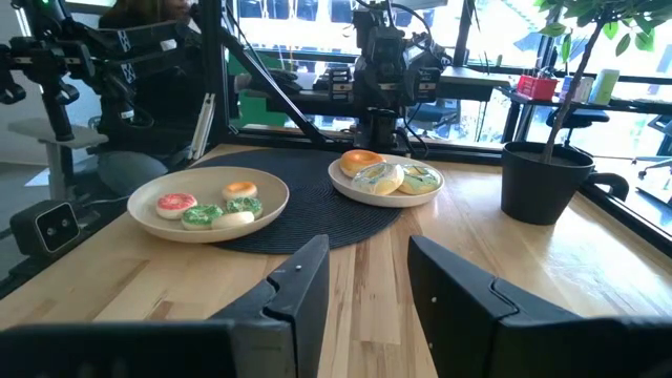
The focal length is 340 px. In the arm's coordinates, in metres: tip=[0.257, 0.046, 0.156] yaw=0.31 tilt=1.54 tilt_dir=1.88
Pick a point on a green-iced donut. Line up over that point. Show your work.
Green-iced donut: at (246, 204)
Where the gripper would land: below the image
Error right in the image ≈ -0.130 m
Error up in the image ≈ 0.310 m
Image right, in the arm's axes = (cos(yaw), sin(yaw)) = (cos(0.31), sin(0.31)) = (0.952, 0.305)
Image up, in the arm's axes = (-sin(yaw), cos(yaw)) = (-0.305, 0.952)
Move = error right × image right + error up × image up = -0.130 × (0.952, 0.305) + 0.310 × (-0.305, 0.952) = (-0.218, 0.255) m
New position = tip + move = (0.257, 0.046) + (-0.218, 0.255) = (0.039, 0.301) m
Length of the move = √((-0.218)² + 0.255²) = 0.335 m
Lined up before the move (within 0.02 m)? 0.335 ≥ 0.02, so no
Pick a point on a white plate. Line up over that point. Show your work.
White plate: at (397, 200)
Where the gripper would land: below the image
Error right in the image ≈ 0.076 m
Error up in the image ≈ 0.363 m
Image right, in the arm's axes = (cos(yaw), sin(yaw)) = (cos(0.31), sin(0.31)) = (0.952, 0.305)
Image up, in the arm's axes = (-sin(yaw), cos(yaw)) = (-0.305, 0.952)
Move = error right × image right + error up × image up = 0.076 × (0.952, 0.305) + 0.363 × (-0.305, 0.952) = (-0.038, 0.369) m
New position = tip + move = (0.257, 0.046) + (-0.038, 0.369) = (0.219, 0.415) m
Length of the move = √((-0.038)² + 0.369²) = 0.371 m
Lined up before the move (within 0.02 m)? 0.371 ≥ 0.02, so no
